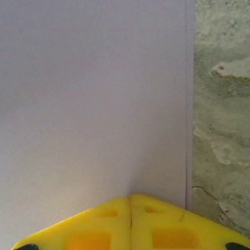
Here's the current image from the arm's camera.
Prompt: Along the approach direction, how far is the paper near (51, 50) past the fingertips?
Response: 0.017 m

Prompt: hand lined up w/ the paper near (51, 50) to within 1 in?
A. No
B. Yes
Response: A.

